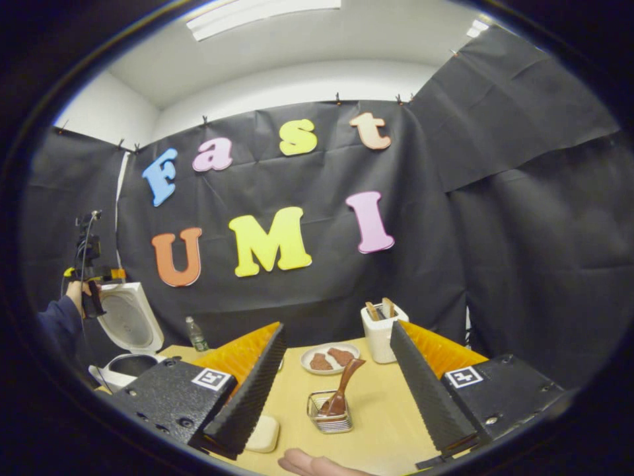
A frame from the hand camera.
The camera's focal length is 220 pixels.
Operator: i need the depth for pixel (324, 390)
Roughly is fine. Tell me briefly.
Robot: Close to 42 cm.
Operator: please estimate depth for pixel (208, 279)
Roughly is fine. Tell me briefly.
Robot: About 87 cm from the camera.
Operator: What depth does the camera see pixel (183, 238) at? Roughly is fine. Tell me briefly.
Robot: It's 89 cm away.
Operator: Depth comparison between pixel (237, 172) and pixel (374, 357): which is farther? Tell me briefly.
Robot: Pixel (237, 172) is further.
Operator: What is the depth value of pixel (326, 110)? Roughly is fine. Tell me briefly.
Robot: Approximately 100 cm.
